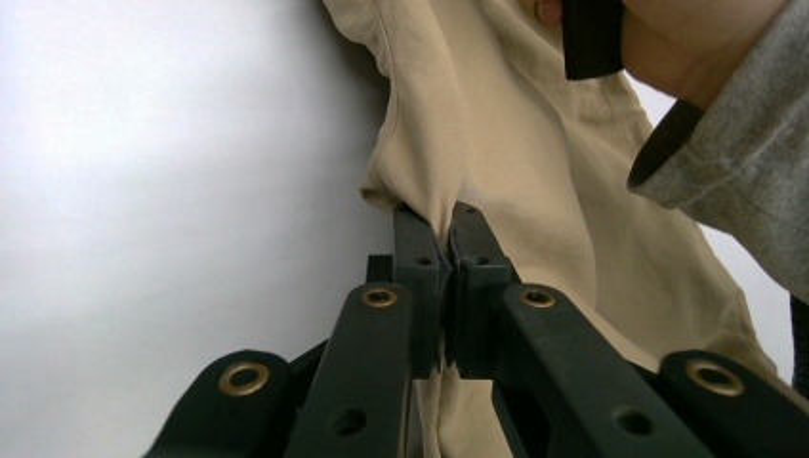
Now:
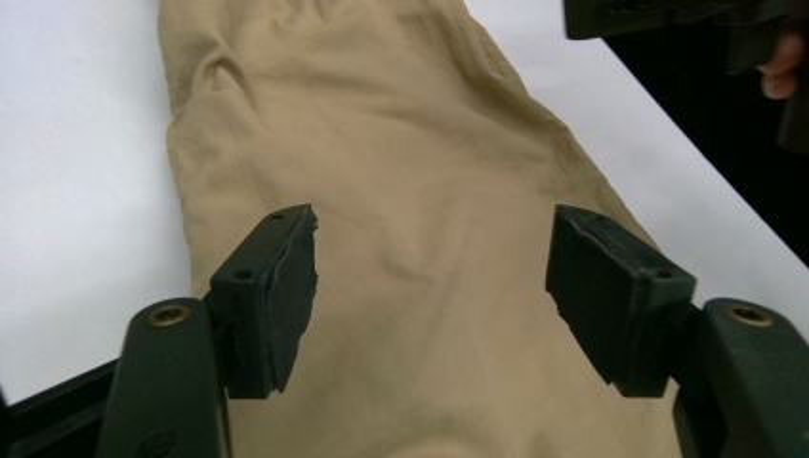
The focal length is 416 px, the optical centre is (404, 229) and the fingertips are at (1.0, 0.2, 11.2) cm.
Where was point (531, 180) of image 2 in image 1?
[576, 107]
